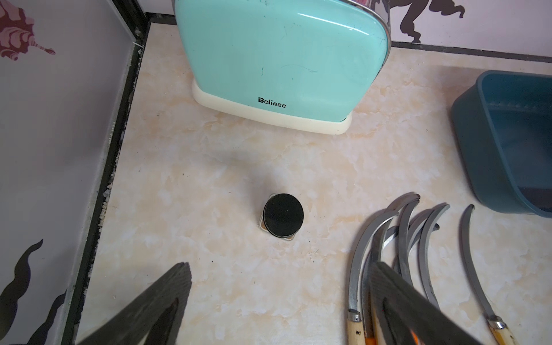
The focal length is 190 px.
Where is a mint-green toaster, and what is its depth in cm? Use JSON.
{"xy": [286, 60], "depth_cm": 21.6}
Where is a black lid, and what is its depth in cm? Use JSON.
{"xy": [282, 213], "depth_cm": 19.9}
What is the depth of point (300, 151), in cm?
33.6
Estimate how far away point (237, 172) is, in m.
0.311
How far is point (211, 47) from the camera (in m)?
0.218
